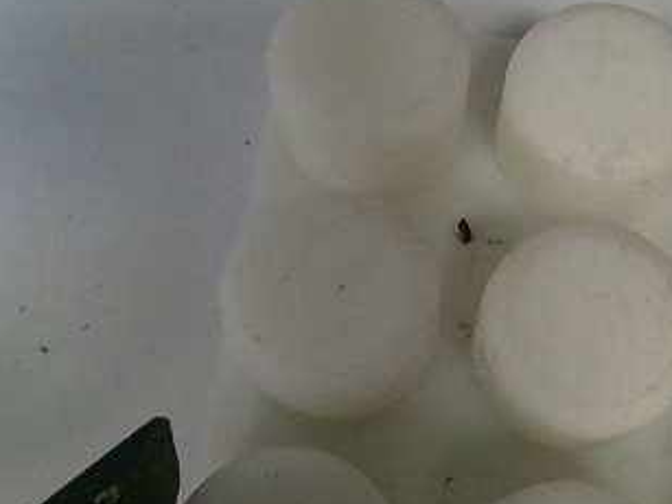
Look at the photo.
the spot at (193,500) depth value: 0.093 metres
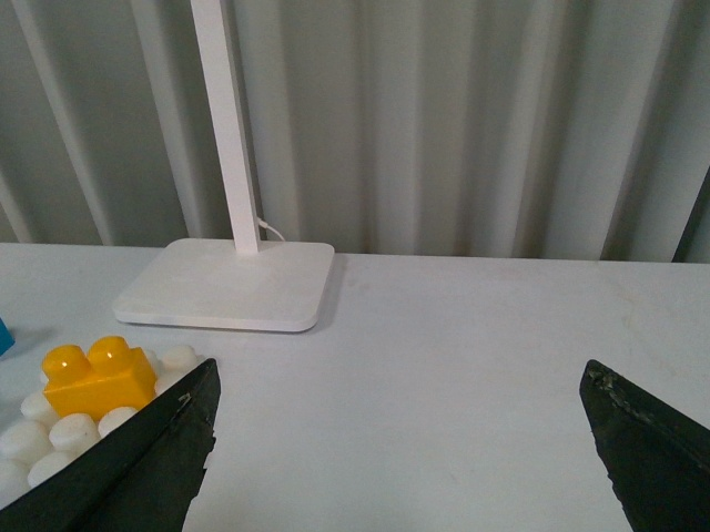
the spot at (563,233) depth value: 0.568 metres
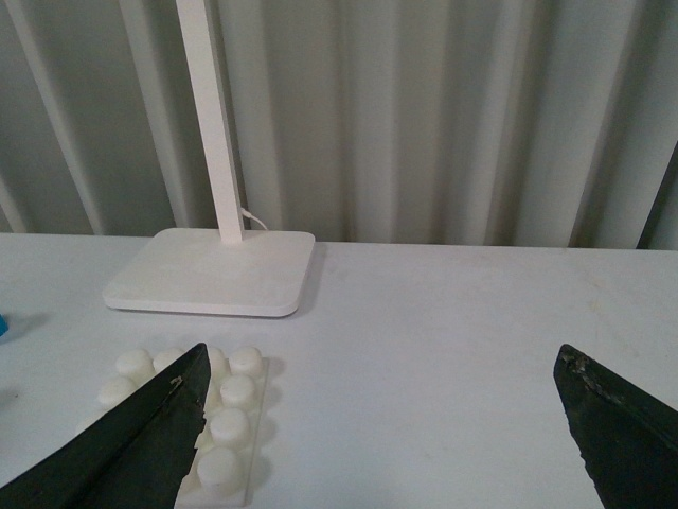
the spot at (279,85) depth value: 0.522 metres
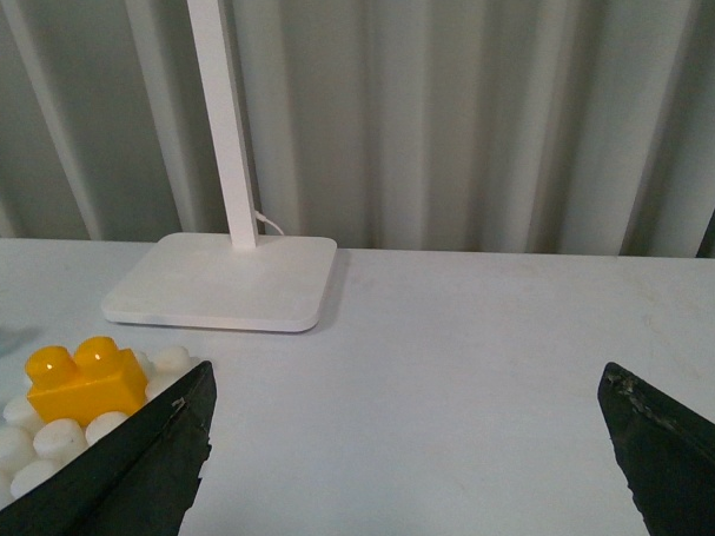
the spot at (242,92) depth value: 0.522 metres
